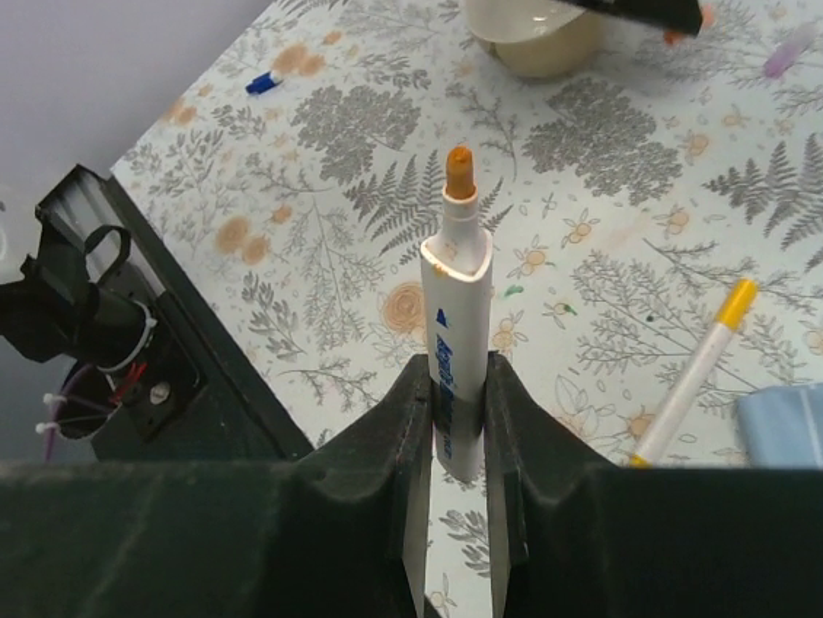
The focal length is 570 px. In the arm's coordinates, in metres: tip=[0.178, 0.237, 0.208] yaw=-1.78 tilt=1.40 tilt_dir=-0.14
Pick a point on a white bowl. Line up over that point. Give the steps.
White bowl: pixel (542, 37)
Where the gripper would land: (608, 494)
Gap right in the image ≈ 0.004 m
Gap up in the image ≈ 0.284 m
Image right, in the arm's axes = (cos(yaw), sin(yaw)) = (cos(-1.78), sin(-1.78)) = (-0.208, -0.978)
Image up, in the arm's axes = (-sin(yaw), cos(yaw)) = (0.978, -0.208)
Move = gap right × image right + gap up × image up = 0.004 × (-0.208, -0.978) + 0.284 × (0.978, -0.208) = (0.277, -0.063) m
Target = tip + move = (0.178, 0.237) + (0.277, -0.063) = (0.455, 0.174) m
Distance to move = √(0.277² + (-0.063)²) = 0.284 m
Lined up before the move (within 0.02 m)? 0.284 ≥ 0.02, so no
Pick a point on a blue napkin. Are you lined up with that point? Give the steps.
Blue napkin: pixel (794, 426)
Where the gripper would land: (608, 494)
Gap right in the image ≈ 0.095 m
Gap up in the image ≈ 0.022 m
Image right, in the arm's axes = (cos(yaw), sin(yaw)) = (cos(-1.78), sin(-1.78)) = (-0.208, -0.978)
Image up, in the arm's axes = (-sin(yaw), cos(yaw)) = (0.978, -0.208)
Move = gap right × image right + gap up × image up = 0.095 × (-0.208, -0.978) + 0.022 × (0.978, -0.208) = (0.002, -0.097) m
Target = tip + move = (0.178, 0.237) + (0.002, -0.097) = (0.180, 0.140) m
Distance to move = √(0.002² + (-0.097)²) = 0.097 m
Lined up (within 0.02 m)? 0.097 ≥ 0.02, so no
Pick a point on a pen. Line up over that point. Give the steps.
Pen: pixel (733, 311)
Where the gripper would land: (608, 494)
Gap right in the image ≈ 0.081 m
Gap up in the image ≈ 0.089 m
Image right, in the arm's axes = (cos(yaw), sin(yaw)) = (cos(-1.78), sin(-1.78)) = (-0.208, -0.978)
Image up, in the arm's axes = (-sin(yaw), cos(yaw)) = (0.978, -0.208)
Move = gap right × image right + gap up × image up = 0.081 × (-0.208, -0.978) + 0.089 × (0.978, -0.208) = (0.070, -0.098) m
Target = tip + move = (0.178, 0.237) + (0.070, -0.098) = (0.248, 0.139) m
Distance to move = √(0.070² + (-0.098)²) = 0.120 m
Lined up before the move (within 0.02 m)? 0.120 ≥ 0.02, so no
